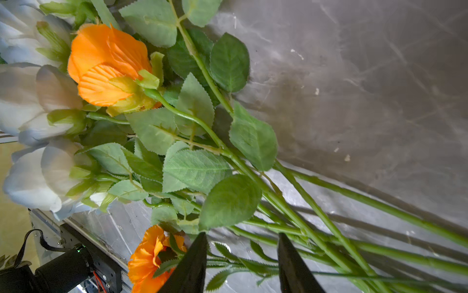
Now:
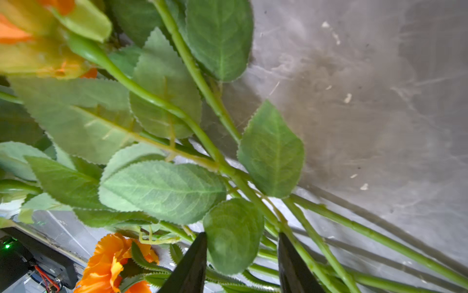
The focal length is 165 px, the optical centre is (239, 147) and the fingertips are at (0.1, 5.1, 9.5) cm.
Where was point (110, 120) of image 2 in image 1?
[166, 130]
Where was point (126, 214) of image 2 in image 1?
[170, 197]
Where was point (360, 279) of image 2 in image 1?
[361, 246]
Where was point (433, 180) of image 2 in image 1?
[401, 143]
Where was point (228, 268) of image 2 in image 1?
[231, 220]
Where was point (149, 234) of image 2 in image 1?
[184, 218]
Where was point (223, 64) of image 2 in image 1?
[231, 82]
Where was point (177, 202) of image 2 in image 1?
[202, 177]
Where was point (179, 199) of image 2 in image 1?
[202, 175]
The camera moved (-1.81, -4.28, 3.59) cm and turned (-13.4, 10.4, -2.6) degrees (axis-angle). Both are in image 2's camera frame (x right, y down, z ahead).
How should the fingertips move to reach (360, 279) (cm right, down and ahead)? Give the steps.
In image 1: (361, 246)
Lens distortion: small
Corrected for the turn = (361, 246) rotated by (13.4, -10.4, 2.6) degrees = (308, 196)
Shift in y = 196 - 279 = -83 px
Pixels from centre = 196 - 147 = 49 px
Depth = (focal length × move down - pixels from centre × move ahead) / shift = (165 × (-4.28) - 49 × 3.59) / (-83) = (-706.2 - 175.91) / (-83) = -882.11 / (-83) = 10.6 cm
Right of the camera ≈ 7.8 cm
Down from the camera ≈ 8.0 cm
From the fingertips = (right, down, depth) - fingertips = (7.8, 8.0, 10.6) - (0.1, 5.1, 9.5) = (7.7, 2.9, 1.1) cm
Is that point where the fingertips would close? no
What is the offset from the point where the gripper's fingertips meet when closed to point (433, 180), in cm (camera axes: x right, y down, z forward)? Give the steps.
In image 1: (401, 143)
Lens distortion: small
Corrected for the turn = (401, 143) rotated by (13.4, -10.4, 2.6) degrees = (355, 113)
Shift in x = 355 - 433 = -78 px
Pixels from centre = 355 - 239 = 116 px
Depth = (focal length × move right - pixels from centre × move ahead) / shift = (165 × (-1.81) - 116 × 3.59) / (-78) = (-298.65 - 416.44) / (-78) = -715.09 / (-78) = 9.2 cm
Right of the camera ≈ 10.9 cm
Down from the camera ≈ 1.7 cm
From the fingertips = (right, down, depth) - fingertips = (10.9, 1.7, 9.2) - (0.1, 5.1, 9.5) = (10.8, -3.4, -0.3) cm
Is that point where the fingertips would close? no
